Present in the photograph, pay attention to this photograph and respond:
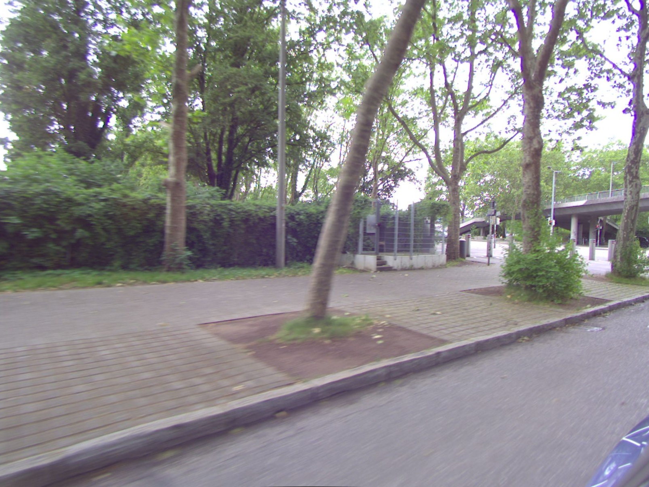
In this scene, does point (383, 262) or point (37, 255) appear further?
point (383, 262)

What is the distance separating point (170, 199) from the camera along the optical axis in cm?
1126

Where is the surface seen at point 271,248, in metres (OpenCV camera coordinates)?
(-1.91, 0.17, 14.59)

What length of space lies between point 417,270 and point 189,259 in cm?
815

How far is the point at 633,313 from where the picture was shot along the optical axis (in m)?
9.06

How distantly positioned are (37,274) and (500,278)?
44.1 ft

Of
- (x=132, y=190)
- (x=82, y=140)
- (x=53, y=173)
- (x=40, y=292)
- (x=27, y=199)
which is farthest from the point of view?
(x=82, y=140)

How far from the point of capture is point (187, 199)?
12.6m

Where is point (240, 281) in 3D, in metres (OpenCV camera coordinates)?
(-2.23, 0.97, 10.62)

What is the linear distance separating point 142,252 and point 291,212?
5.47m

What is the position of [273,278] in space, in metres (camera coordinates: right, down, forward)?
(-1.46, 0.97, 11.57)

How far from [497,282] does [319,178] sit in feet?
148

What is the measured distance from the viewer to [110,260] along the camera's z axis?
11.0 m

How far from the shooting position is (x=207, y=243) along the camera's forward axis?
42.3 feet

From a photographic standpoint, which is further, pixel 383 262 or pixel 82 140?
pixel 82 140

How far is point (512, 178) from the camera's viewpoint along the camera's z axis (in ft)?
202

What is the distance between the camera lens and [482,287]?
11.4m

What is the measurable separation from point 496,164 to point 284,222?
2072 inches

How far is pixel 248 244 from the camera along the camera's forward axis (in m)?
14.2

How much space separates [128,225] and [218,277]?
2.95 m

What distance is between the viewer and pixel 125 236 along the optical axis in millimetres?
11433

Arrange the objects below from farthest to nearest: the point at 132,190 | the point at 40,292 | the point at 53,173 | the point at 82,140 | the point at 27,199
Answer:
the point at 82,140 > the point at 132,190 > the point at 53,173 > the point at 27,199 > the point at 40,292
